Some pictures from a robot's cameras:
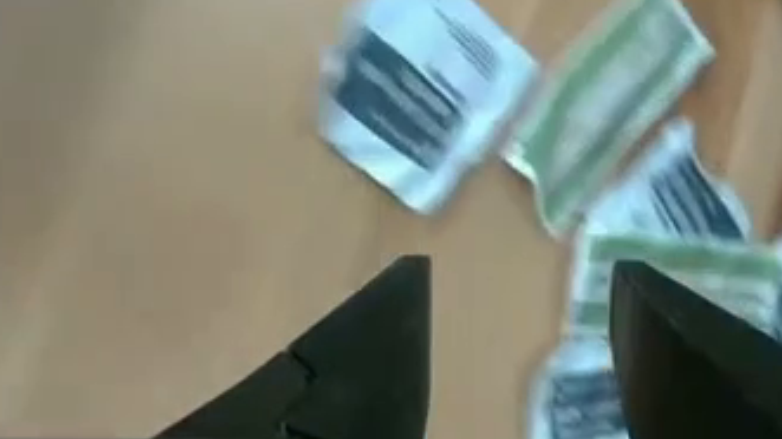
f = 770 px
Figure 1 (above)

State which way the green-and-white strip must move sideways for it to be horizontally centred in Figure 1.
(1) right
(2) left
(2) left

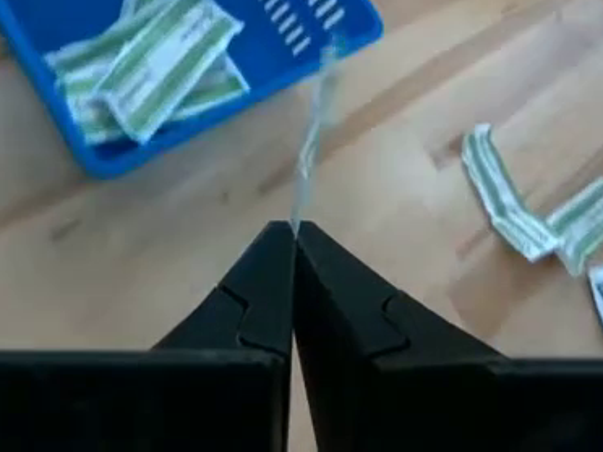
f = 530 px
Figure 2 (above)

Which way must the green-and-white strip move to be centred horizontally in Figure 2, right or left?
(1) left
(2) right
(2) right

